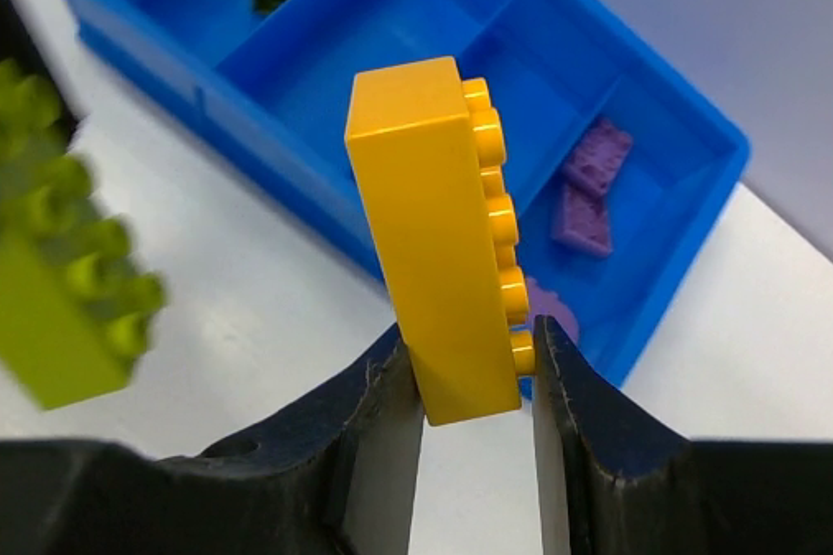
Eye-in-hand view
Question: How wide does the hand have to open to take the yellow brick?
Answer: 2.4 centimetres

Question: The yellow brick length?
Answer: 6.9 centimetres

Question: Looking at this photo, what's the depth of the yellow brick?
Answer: 10.5 centimetres

